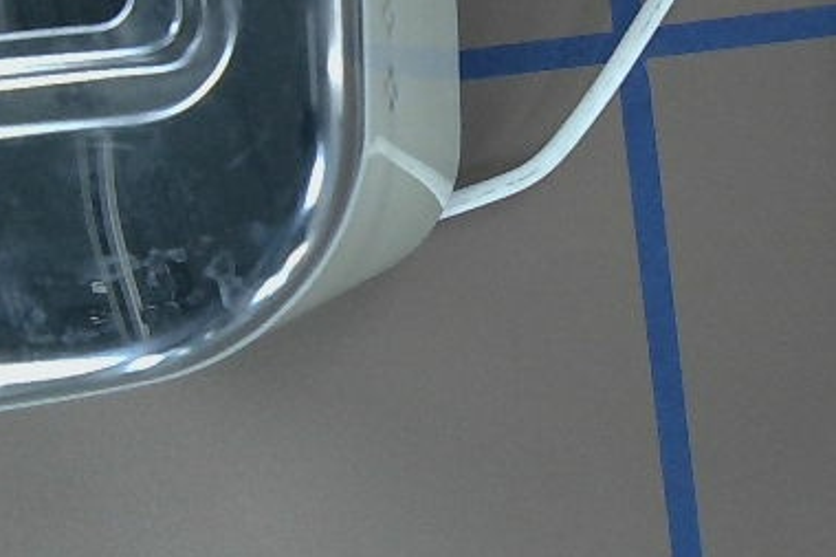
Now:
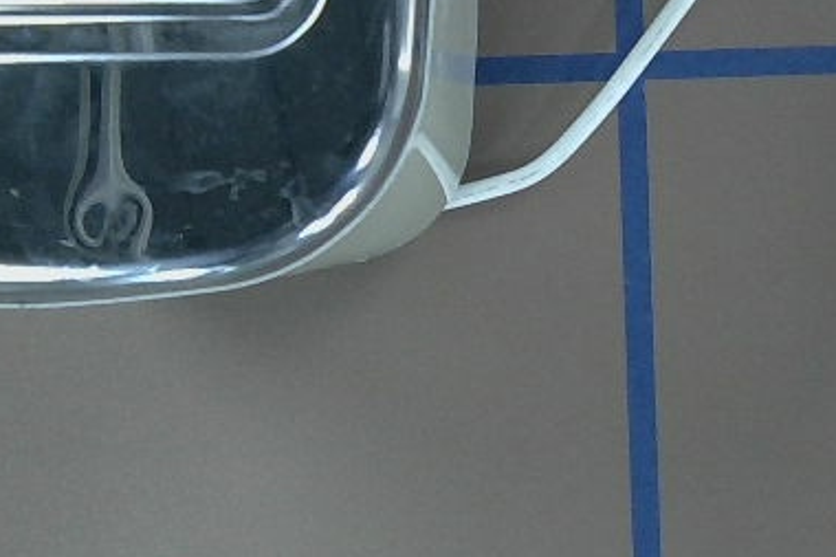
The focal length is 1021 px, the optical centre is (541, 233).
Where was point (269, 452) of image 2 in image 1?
[280, 488]
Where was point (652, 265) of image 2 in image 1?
[670, 259]
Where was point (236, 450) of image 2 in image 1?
[245, 488]
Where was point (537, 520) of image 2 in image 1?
[569, 539]
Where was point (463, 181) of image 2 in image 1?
[457, 187]
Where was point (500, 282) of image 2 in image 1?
[508, 291]
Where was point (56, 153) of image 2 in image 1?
out of view
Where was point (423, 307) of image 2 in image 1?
[428, 323]
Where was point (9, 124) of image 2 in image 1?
out of view
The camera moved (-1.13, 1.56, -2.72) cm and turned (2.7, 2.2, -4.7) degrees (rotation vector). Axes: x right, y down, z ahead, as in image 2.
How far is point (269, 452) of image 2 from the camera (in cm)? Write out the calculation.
Match in image 1: (280, 488)
Lens distortion: small
Without the rotation = (280, 488) rotated by (-2.7, -2.2, 4.7) degrees = (212, 518)
Disparity in y = 518 - 452 = 66 px
Pixels from centre = 518 - 233 = 285 px
Depth = (focal length * move down - pixels from centre * move ahead) / disparity = (1021 * 1.56 - 285 * (-2.72)) / 66 = (1592.76 - (-775.2)) / 66 = 2367.96 / 66 = 35.9 cm
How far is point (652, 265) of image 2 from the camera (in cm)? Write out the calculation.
Match in image 1: (670, 259)
Lens distortion: small
Without the rotation = (670, 259) rotated by (-2.7, -2.2, 4.7) degrees = (626, 316)
Disparity in y = 316 - 265 = 51 px
Pixels from centre = 316 - 233 = 83 px
Depth = (focal length * move down - pixels from centre * move ahead) / disparity = (1021 * 1.56 - 83 * (-2.72)) / 51 = (1592.76 - (-225.76)) / 51 = 1818.52 / 51 = 35.7 cm
